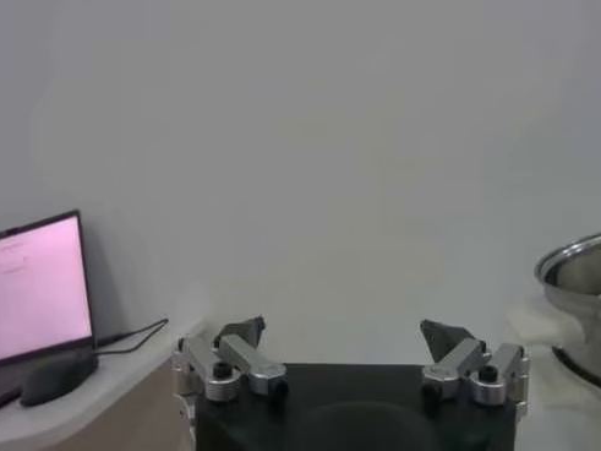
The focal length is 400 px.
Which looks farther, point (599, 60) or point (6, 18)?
point (6, 18)

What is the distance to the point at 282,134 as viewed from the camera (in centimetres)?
68.1

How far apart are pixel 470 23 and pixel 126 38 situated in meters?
0.578

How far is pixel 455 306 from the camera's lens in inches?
25.43

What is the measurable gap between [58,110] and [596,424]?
2.923 ft

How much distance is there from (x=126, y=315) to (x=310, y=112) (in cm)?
49.5

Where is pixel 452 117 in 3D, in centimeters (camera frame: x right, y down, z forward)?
(24.2, -17.2, 62.4)

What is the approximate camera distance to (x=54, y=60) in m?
0.750

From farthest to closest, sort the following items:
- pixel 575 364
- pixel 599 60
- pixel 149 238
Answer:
pixel 149 238, pixel 599 60, pixel 575 364

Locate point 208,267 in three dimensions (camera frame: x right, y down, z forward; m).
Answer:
(-0.160, 0.075, 0.724)

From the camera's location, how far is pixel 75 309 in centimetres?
71.5

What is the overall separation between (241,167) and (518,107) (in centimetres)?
45.7

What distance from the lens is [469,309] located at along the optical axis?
64.2cm

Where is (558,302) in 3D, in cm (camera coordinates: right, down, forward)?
(21.0, 6.2, 31.1)

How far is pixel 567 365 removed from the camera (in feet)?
1.046

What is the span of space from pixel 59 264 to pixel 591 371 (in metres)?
0.782

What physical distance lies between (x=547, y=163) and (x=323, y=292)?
16.29 inches

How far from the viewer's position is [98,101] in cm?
74.0

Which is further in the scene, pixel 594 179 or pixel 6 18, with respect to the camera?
pixel 6 18

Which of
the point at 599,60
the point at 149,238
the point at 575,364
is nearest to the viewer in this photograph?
the point at 575,364

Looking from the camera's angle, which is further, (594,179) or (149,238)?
(149,238)

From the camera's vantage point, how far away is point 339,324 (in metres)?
0.687

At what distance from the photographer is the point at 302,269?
692mm
